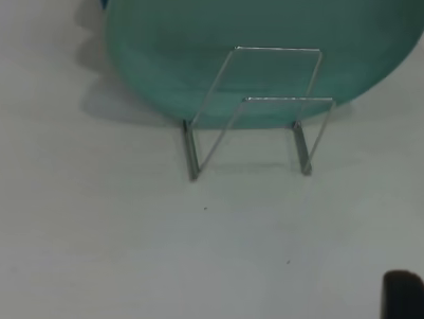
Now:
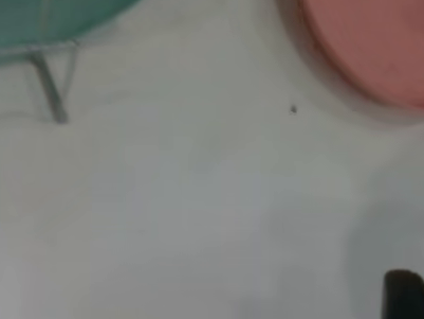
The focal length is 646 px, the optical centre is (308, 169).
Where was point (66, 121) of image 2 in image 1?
[311, 174]
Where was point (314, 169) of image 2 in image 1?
out of view
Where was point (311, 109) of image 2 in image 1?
out of view
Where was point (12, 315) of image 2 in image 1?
[256, 308]
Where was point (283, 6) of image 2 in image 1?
out of view
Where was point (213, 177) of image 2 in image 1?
[417, 233]
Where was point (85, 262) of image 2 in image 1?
[312, 280]
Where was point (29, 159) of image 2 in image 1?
[281, 197]
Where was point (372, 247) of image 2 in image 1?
out of view
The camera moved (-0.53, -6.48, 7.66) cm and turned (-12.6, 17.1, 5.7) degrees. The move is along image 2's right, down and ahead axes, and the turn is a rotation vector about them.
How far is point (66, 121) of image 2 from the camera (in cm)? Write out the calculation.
Same point in image 1: (311, 174)
Lens distortion: small
With the camera's turn undone = (311, 174) rotated by (12.6, -17.1, -5.7) degrees = (103, 36)
Shift in y = 36 − 121 = -85 px
Pixels from centre = 36 − 169 = -133 px
Depth = (focal length × move down − pixels from centre × move ahead) ÷ shift = (646 × (-6.48) − (-133) × 7.66) ÷ (-85) = (-4186.08 − (-1018.78)) ÷ (-85) = -3167.3 ÷ (-85) = 37.3 cm
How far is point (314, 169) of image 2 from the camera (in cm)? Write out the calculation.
Same point in image 1: out of view, so can't triangulate
Estimated depth ≈ 44.6 cm
